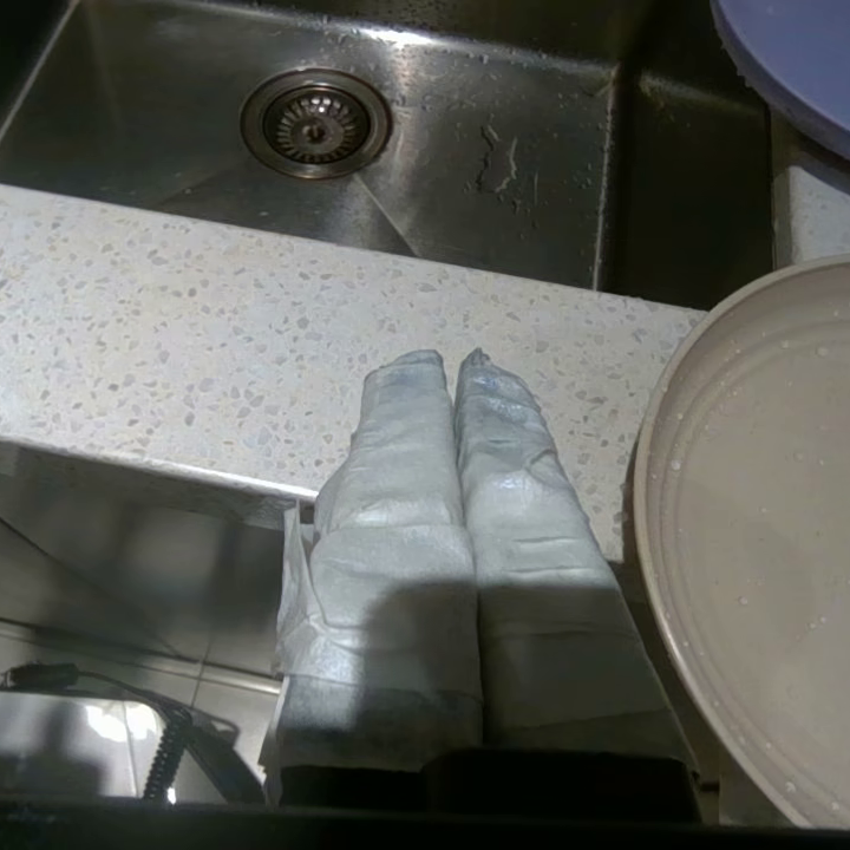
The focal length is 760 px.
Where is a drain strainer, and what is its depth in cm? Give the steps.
Position in the image: (314, 113)
Endpoints: (242, 124), (388, 124)
Span in pixels = 388 - 242 = 146 px
Actual span ~ 11.3 cm
Distance from the camera = focal length * actual span / span in pixels = 760 * 11.3 / 146 = 58.8 cm
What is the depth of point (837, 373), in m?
0.255
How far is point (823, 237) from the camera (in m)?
0.286
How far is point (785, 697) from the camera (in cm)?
21.3
